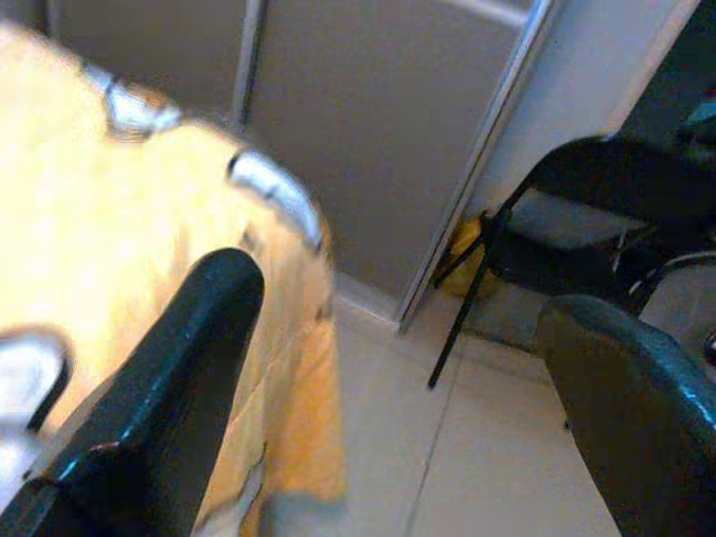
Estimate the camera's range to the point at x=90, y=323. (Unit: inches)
10.8 inches.

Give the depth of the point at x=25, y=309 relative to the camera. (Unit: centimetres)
25.4 centimetres.

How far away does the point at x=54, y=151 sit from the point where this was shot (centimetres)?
36.7 centimetres.

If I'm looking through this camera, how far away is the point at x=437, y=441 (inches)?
38.4 inches.

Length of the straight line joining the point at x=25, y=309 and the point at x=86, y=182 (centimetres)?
13.4 centimetres.

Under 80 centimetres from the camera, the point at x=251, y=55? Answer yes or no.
No.

